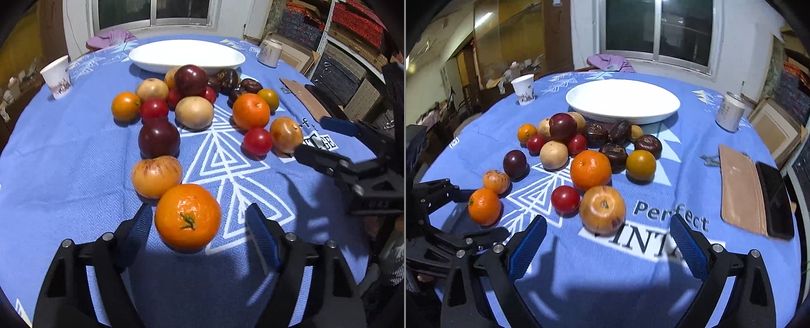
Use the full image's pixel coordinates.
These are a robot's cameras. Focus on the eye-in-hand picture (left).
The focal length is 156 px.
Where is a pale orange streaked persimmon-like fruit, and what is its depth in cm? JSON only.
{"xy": [156, 175], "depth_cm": 10.4}
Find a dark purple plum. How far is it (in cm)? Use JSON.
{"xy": [159, 138], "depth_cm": 12.7}
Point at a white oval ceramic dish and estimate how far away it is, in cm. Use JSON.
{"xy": [187, 54], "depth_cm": 32.3}
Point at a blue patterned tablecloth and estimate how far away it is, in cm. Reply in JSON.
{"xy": [76, 156], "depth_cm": 13.7}
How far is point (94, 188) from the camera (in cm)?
12.1
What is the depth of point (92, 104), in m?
0.195
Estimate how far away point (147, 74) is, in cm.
25.0
